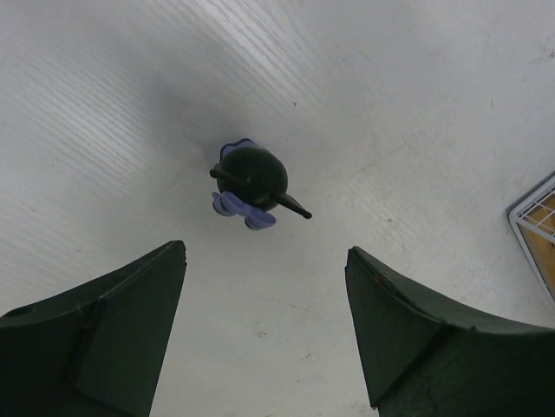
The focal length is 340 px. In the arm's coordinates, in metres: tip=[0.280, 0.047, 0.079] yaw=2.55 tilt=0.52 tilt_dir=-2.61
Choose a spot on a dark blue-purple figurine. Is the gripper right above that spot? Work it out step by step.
Dark blue-purple figurine: pixel (251, 177)
Going straight down, the gripper lands at: (255, 229)
Error right in the image ~ -0.001 m
Error up in the image ~ 0.026 m
Image right, in the arm's axes = (cos(yaw), sin(yaw)) = (cos(2.55), sin(2.55)) = (-0.830, 0.558)
Image up, in the arm's axes = (-sin(yaw), cos(yaw)) = (-0.558, -0.830)
Move = error right * image right + error up * image up = -0.001 * (-0.830, 0.558) + 0.026 * (-0.558, -0.830) = (-0.014, -0.022) m
Goal = tip + move = (0.280, 0.047) + (-0.014, -0.022) = (0.266, 0.025) m
Length of the move = sqrt((-0.014)**2 + (-0.022)**2) = 0.026 m
Lined up (within 0.02 m)? 0.026 >= 0.02, so no
